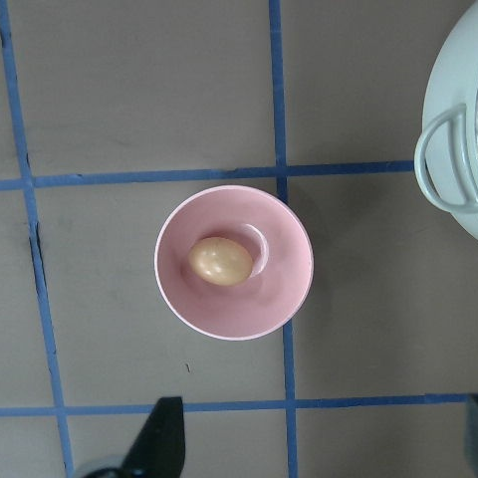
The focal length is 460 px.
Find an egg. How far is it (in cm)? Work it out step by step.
Location: (219, 259)
Endpoints: (188, 261), (252, 261)
Size in the image = 252 - 188 = 64 px
True size ≈ 5.7 cm
Depth = focal length * true size / size in the image = 460 * 5.7 / 64 = 41.0 cm
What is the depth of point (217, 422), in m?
0.477
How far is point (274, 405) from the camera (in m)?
0.472
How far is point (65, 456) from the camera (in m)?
0.489
